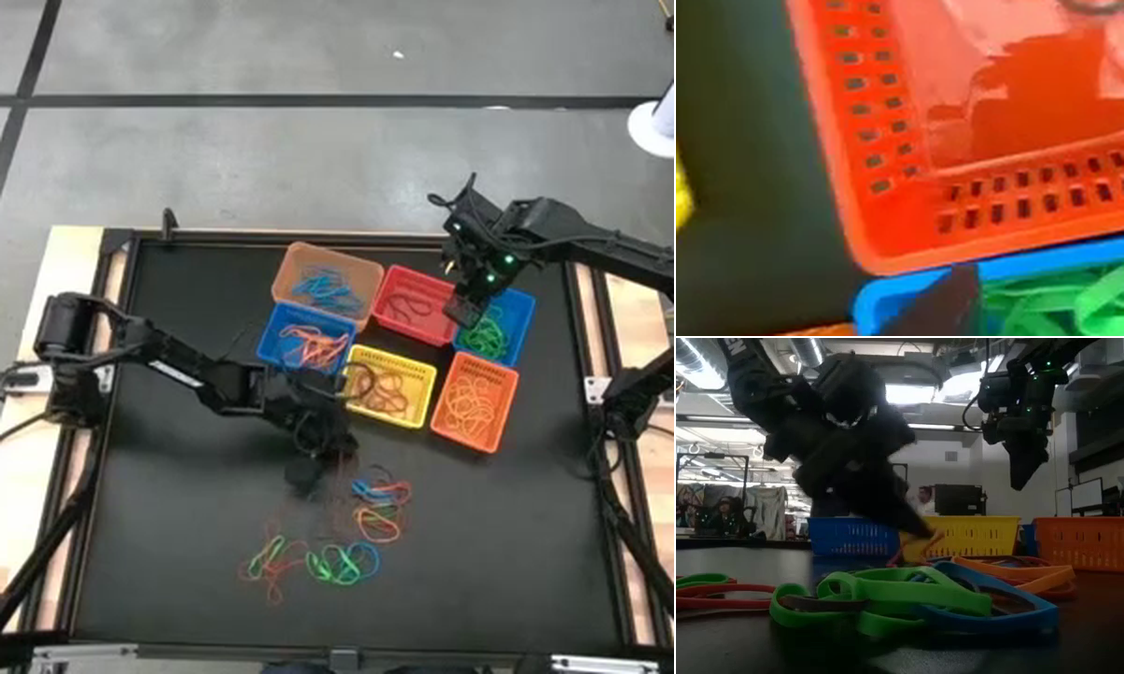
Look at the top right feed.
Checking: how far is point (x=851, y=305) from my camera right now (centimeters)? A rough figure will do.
roughly 25 centimeters
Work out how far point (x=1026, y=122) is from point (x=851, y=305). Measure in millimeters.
roughly 84 millimeters
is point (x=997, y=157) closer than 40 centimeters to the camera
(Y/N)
Y
